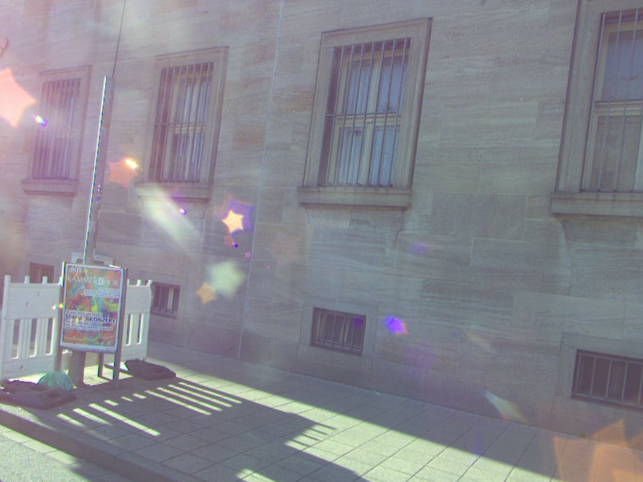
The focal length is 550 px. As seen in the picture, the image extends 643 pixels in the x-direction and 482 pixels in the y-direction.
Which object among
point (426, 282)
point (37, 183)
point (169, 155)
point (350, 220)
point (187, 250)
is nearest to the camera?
point (426, 282)

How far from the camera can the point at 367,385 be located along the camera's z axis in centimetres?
720

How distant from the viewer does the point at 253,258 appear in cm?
832

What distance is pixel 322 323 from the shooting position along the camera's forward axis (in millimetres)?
8002

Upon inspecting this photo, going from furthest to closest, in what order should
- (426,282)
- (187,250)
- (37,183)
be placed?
(37,183)
(187,250)
(426,282)

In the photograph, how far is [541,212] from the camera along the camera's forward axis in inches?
256

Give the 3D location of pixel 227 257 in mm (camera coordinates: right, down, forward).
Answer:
(-1493, 245, 8549)

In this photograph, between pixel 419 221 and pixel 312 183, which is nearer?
pixel 419 221

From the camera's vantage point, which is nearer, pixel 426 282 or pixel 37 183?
pixel 426 282

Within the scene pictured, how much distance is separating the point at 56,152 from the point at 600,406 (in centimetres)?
1037

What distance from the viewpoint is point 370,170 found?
761cm

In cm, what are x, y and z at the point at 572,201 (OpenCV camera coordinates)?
(275, -41, 627)

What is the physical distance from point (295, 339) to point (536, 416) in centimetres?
327

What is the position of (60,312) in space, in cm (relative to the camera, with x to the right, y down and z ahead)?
(-275, 72, 557)

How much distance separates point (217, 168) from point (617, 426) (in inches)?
252

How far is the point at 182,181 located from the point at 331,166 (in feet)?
8.91

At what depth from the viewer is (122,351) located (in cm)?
580

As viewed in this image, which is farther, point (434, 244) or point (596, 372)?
point (434, 244)

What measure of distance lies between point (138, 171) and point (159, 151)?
1.99 feet

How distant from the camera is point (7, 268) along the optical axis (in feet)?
36.9

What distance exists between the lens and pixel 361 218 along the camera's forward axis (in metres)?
7.56

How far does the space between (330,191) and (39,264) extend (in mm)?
6675

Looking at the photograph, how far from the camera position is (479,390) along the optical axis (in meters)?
6.55
